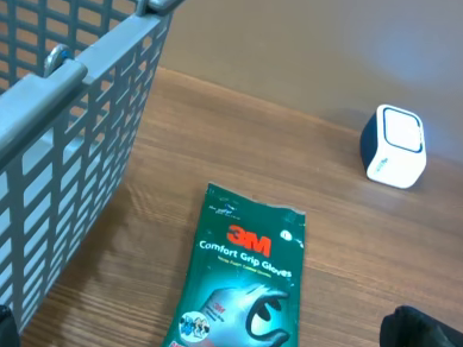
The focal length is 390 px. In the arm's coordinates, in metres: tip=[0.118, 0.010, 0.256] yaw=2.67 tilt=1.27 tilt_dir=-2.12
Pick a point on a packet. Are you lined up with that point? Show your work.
Packet: at (235, 296)
Spot straight below the gripper: below the picture
Error right in the picture ≈ 0.099 m
Error up in the picture ≈ 0.167 m
Picture right, in the arm's axes = (cos(yaw), sin(yaw)) = (cos(2.67), sin(2.67)) = (-0.891, 0.454)
Picture up, in the arm's axes = (-sin(yaw), cos(yaw)) = (-0.454, -0.891)
Move = error right × picture right + error up × picture up = 0.099 × (-0.891, 0.454) + 0.167 × (-0.454, -0.891) = (-0.164, -0.104) m
New position = tip + move = (0.118, 0.010) + (-0.164, -0.104) = (-0.046, -0.094) m
Length of the move = √((-0.164)² + (-0.104)²) = 0.194 m
Lined up (within 0.02 m)? 0.194 ≥ 0.02, so no
